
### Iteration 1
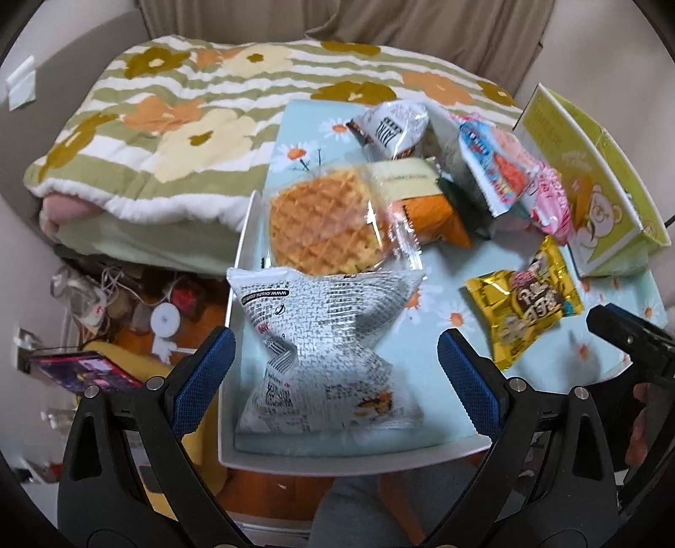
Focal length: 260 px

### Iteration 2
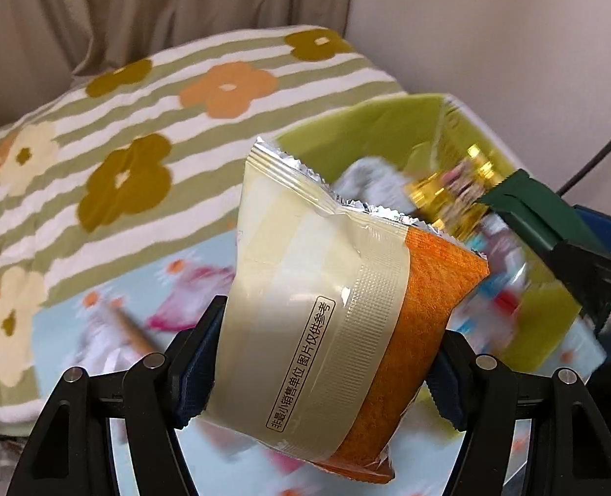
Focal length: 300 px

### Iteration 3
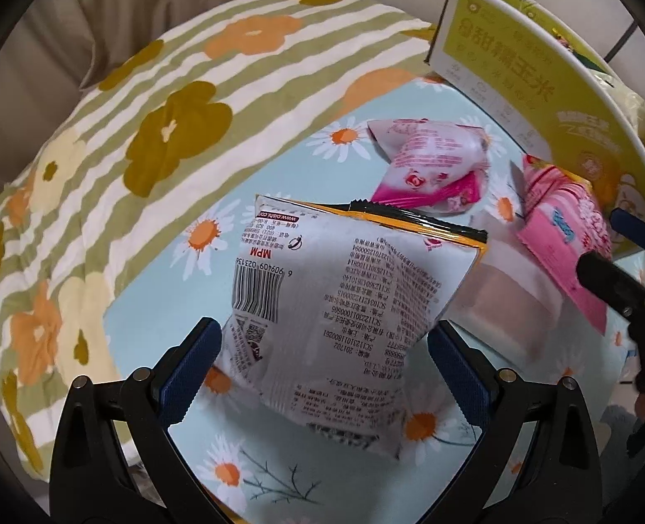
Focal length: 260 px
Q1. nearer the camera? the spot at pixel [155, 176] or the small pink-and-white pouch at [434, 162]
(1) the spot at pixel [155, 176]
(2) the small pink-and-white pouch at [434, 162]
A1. 2

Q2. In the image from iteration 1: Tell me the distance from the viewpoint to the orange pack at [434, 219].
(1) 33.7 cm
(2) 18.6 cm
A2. 2

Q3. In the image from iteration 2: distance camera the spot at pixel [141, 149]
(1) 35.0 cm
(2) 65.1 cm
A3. 2

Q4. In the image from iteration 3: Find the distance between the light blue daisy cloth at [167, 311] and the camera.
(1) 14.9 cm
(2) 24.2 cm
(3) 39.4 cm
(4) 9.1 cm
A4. 1

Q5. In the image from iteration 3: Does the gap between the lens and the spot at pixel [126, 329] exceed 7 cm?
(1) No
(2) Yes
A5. 2

